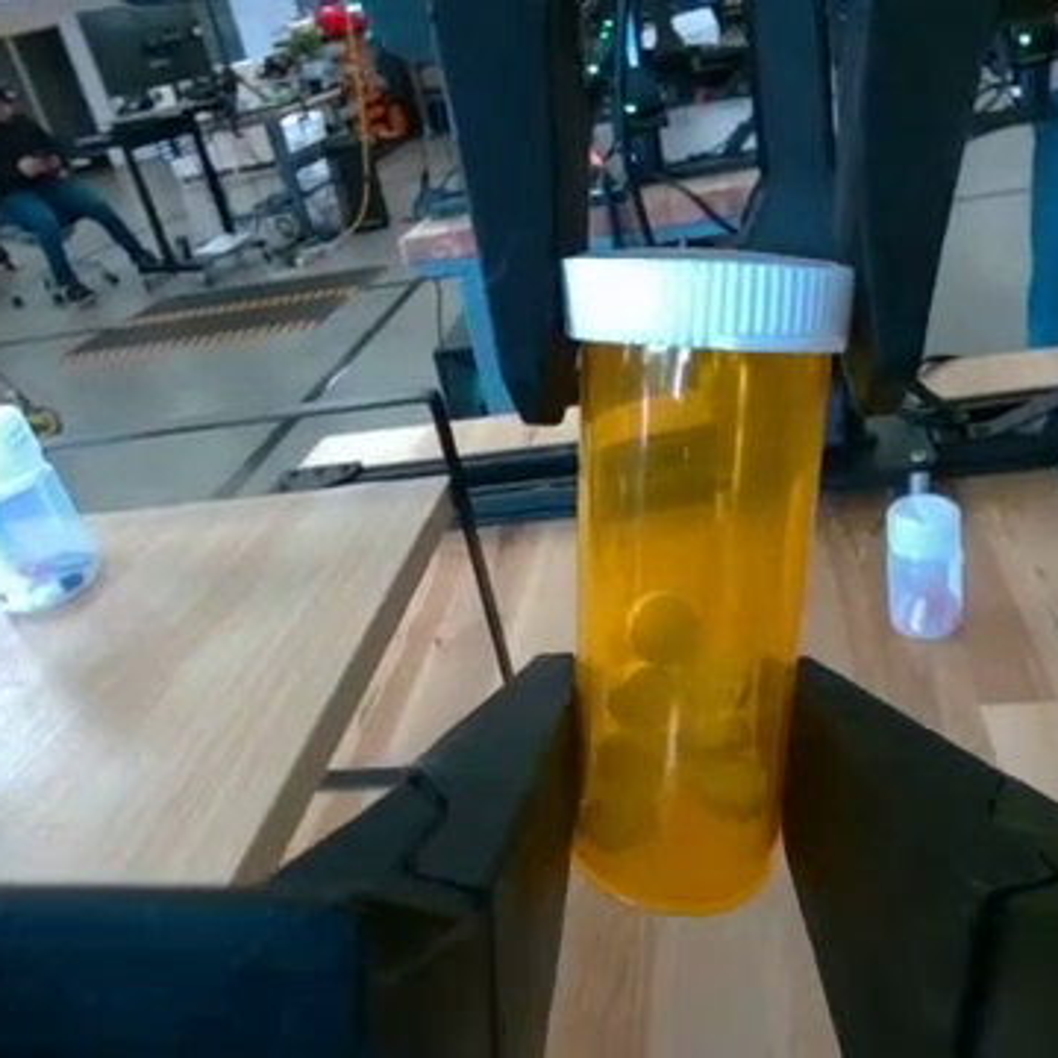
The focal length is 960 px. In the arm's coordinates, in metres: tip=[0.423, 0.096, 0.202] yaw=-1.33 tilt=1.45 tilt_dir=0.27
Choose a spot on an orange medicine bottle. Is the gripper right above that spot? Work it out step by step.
Orange medicine bottle: at (683, 633)
Spot straight below the gripper: (691, 702)
Offset right in the picture ≈ 0.002 m
Offset up in the picture ≈ -0.015 m (as if seen from straight overhead; perspective puts the point's pixel above the landing spot)
Picture right, in the arm's axes = (cos(yaw), sin(yaw)) = (cos(-1.33), sin(-1.33)) = (0.238, -0.971)
Picture up, in the arm's axes = (-sin(yaw), cos(yaw)) = (0.971, 0.238)
Move = offset right × picture right + offset up × picture up = 0.002 × (0.238, -0.971) + (-0.015) × (0.971, 0.238) = (-0.014, -0.006) m
New position = tip + move = (0.423, 0.096) + (-0.014, -0.006) = (0.409, 0.090) m
Distance to move = √((-0.014)² + (-0.006)²) = 0.015 m
Lined up (within 0.02 m)? 0.015 < 0.02, so yes
